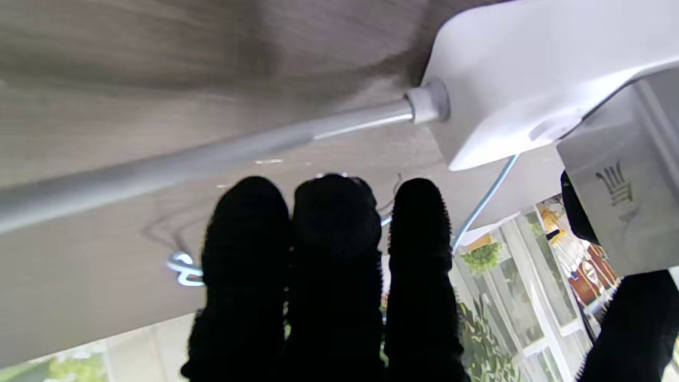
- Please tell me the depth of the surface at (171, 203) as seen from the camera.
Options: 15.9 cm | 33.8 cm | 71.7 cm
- 15.9 cm
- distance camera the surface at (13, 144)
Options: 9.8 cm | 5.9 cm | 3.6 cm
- 9.8 cm
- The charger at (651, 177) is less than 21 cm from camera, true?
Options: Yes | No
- Yes
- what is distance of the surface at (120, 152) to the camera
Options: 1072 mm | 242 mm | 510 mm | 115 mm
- 115 mm
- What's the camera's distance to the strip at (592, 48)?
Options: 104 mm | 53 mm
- 104 mm
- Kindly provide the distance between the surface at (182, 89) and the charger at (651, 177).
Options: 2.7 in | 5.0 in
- 5.0 in
